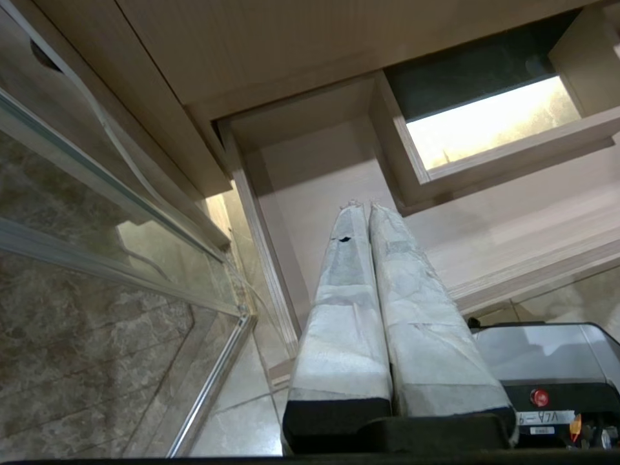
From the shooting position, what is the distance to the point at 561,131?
0.62 m

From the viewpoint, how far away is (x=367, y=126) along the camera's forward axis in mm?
748

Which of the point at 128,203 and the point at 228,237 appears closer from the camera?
the point at 128,203

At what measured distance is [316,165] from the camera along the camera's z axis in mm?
737

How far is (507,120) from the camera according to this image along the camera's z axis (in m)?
0.79

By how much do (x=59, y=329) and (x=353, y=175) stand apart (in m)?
0.73

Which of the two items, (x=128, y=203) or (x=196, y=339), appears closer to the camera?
(x=128, y=203)

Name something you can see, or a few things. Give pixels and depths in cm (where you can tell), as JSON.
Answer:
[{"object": "drawer", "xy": [316, 168], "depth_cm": 73.5}, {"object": "glass panel", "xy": [45, 258]}]

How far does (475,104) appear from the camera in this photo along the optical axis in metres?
0.80

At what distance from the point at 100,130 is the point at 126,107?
58mm

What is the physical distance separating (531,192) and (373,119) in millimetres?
310

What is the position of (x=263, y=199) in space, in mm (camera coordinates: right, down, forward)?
(-80, -57, 727)

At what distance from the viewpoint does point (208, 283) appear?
0.73 metres

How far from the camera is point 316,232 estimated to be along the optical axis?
0.71 meters

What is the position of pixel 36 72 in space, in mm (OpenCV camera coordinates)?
(-216, -127, 340)

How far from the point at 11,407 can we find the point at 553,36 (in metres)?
1.37

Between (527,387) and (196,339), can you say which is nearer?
(527,387)

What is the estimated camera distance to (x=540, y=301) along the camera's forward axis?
914mm
